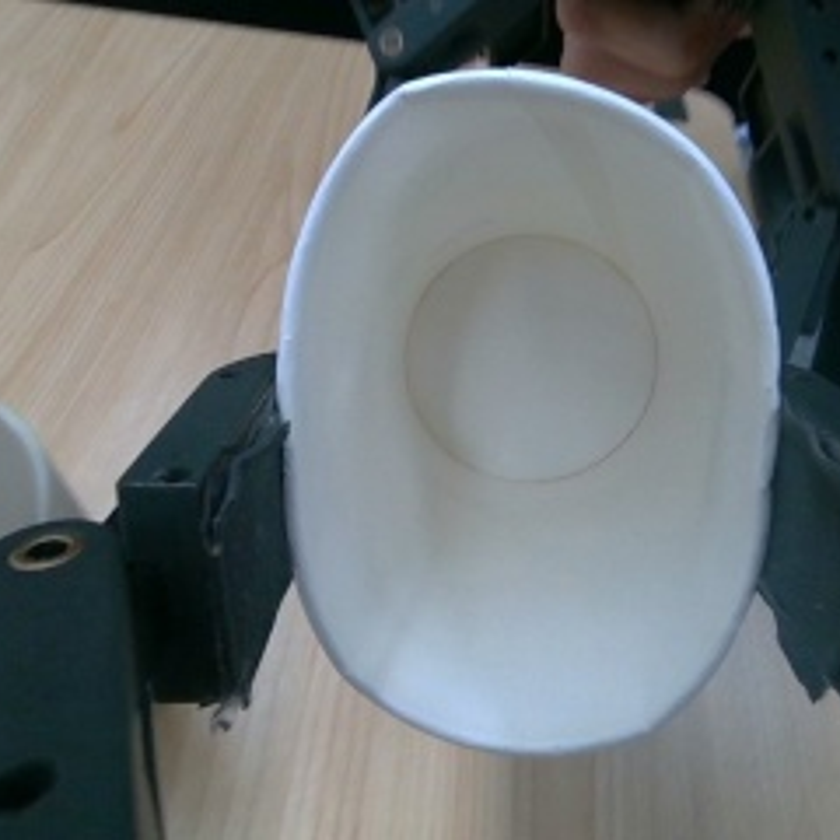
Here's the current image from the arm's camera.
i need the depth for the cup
5.1 inches
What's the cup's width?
2.3 inches
